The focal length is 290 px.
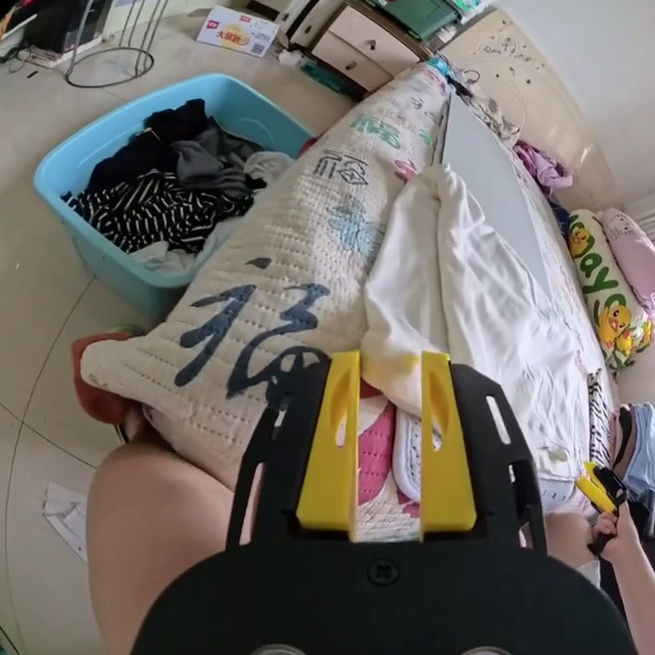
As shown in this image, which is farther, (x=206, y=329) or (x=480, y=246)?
(x=480, y=246)

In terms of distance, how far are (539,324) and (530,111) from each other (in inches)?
109.58

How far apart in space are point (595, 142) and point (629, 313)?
6.662 ft

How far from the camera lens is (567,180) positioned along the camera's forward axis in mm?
1848

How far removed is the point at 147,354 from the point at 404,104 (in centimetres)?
100.2

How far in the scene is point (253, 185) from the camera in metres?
0.91

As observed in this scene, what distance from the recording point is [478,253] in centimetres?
42.2

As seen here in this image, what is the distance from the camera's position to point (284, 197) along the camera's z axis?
34.8 centimetres

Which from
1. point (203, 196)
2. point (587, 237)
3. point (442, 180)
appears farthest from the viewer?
point (587, 237)

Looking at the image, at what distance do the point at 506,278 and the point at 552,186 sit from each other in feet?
8.52

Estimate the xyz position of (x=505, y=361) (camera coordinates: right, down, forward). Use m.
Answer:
(0.258, 0.048, 0.358)

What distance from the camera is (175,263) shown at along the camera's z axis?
0.65 m

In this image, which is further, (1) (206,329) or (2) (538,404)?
(2) (538,404)

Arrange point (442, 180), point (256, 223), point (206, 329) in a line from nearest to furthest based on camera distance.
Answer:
point (206, 329)
point (256, 223)
point (442, 180)

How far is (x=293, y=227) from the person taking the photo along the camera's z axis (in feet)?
1.01

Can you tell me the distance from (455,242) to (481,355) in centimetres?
17.3

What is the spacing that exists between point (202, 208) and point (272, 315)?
0.56m

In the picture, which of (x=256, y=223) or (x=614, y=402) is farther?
(x=614, y=402)

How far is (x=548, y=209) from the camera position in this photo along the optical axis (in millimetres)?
1808

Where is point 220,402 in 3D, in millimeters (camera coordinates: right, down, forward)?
(-82, 54, 207)

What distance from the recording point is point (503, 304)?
39.3 centimetres

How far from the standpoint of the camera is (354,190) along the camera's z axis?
0.39m

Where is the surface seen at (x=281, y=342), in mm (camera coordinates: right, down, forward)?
(-38, 12, 234)
